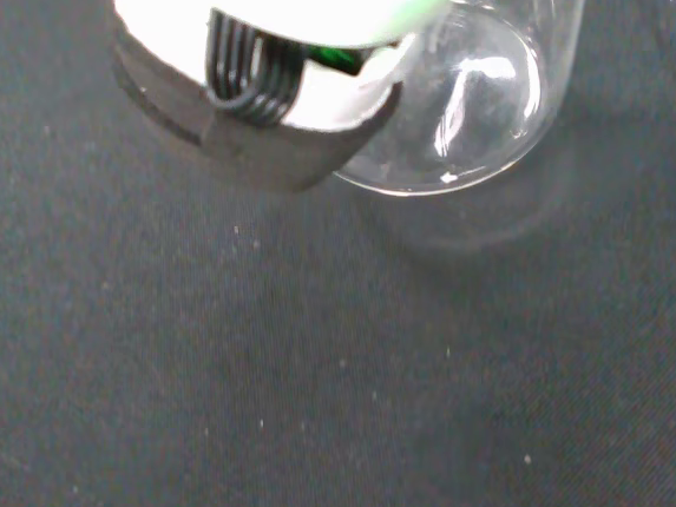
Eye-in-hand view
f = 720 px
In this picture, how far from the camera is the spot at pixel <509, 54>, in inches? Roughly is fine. about 8 inches
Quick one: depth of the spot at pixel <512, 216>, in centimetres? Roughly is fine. about 17 centimetres
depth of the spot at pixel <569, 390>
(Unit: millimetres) about 147 millimetres
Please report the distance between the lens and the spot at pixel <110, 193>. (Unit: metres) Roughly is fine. about 0.19 metres
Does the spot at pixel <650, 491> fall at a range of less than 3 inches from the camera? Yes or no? no
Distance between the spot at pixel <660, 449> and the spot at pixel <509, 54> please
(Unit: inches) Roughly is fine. about 4 inches
